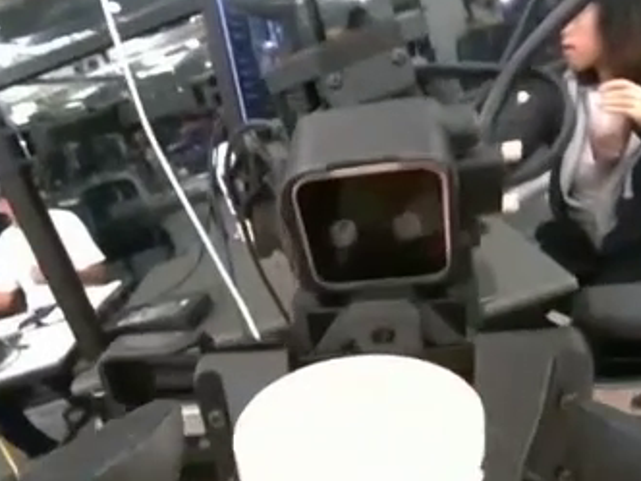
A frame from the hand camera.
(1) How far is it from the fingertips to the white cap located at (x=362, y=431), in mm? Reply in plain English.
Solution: From the fingertips, the distance to the white cap located at (x=362, y=431) comes to 3 mm.
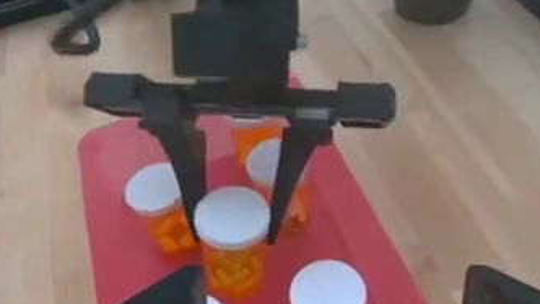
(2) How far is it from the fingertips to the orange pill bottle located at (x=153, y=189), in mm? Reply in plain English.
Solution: From the fingertips, the distance to the orange pill bottle located at (x=153, y=189) comes to 290 mm.
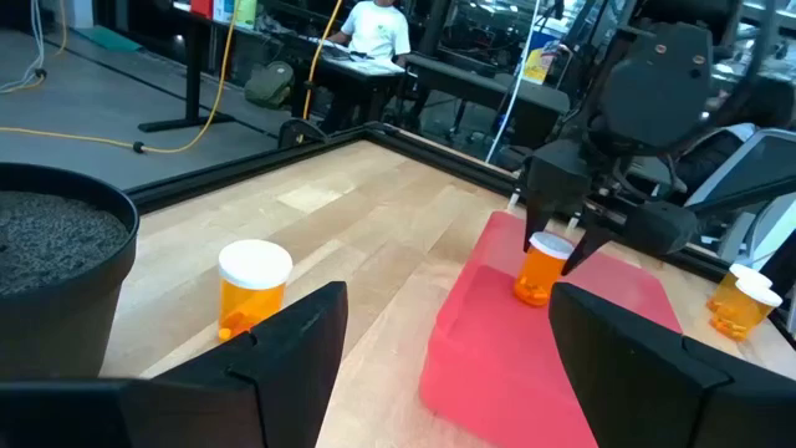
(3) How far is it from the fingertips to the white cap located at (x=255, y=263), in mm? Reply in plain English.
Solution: From the fingertips, the distance to the white cap located at (x=255, y=263) comes to 173 mm.
